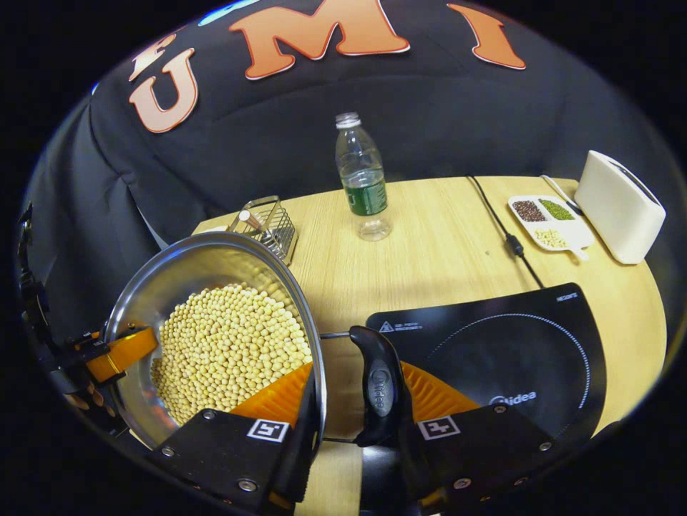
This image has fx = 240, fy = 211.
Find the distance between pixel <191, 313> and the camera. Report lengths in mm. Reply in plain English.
From where the picture was taken, pixel <191, 313> is about 208 mm away.
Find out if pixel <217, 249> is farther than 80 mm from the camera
yes
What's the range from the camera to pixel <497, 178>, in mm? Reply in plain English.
The range from the camera to pixel <497, 178> is 436 mm.
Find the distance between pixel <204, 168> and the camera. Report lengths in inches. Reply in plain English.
In this image, the depth of pixel <204, 168> is roughly 22.7 in.
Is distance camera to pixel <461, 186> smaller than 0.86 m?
yes
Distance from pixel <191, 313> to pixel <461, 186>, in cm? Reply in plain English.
Pixel <191, 313> lies at a distance from pixel <461, 186> of about 55.3 cm.
